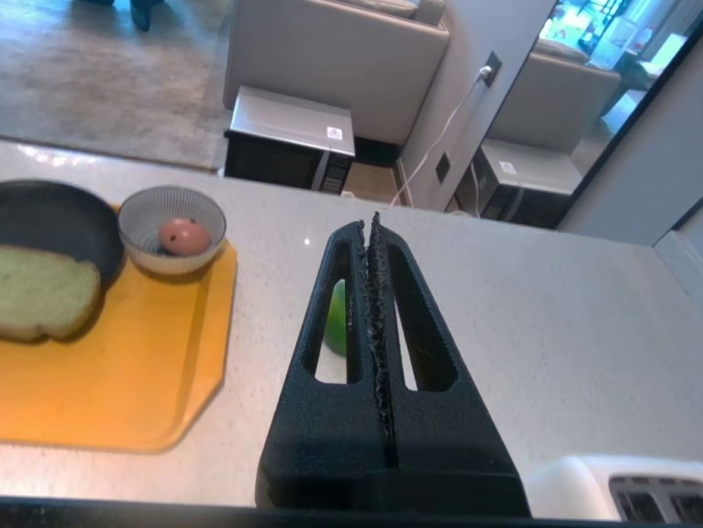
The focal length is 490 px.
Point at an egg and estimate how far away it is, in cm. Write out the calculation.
Pixel: (185, 239)
Opposite edges: (159, 237), (210, 237)
Size in the image = 210 − 159 = 51 px
True size ≈ 5.6 cm
Depth = focal length × true size / size in the image = 490 × 5.6 / 51 = 53.8 cm
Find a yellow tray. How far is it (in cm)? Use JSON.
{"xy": [112, 390], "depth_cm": 45.0}
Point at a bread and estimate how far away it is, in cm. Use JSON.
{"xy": [17, 294], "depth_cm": 45.5}
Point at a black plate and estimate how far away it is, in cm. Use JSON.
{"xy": [48, 216], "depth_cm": 54.9}
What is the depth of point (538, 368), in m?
0.597
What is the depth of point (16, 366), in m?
0.442
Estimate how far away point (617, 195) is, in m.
1.004
